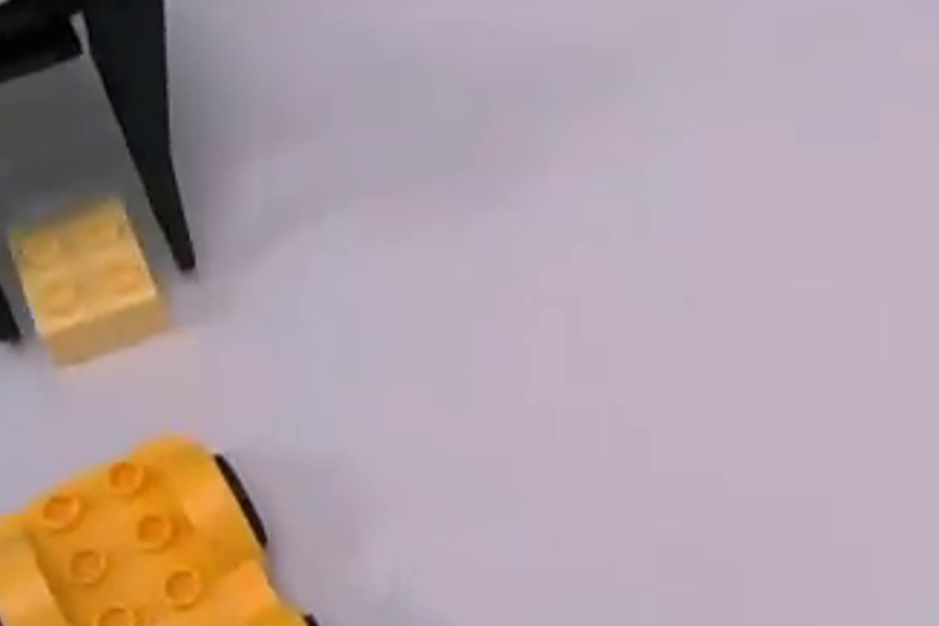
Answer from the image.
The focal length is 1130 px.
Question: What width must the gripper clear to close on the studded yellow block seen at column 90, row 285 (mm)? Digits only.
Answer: 30

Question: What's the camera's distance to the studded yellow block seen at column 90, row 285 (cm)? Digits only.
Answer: 30.1

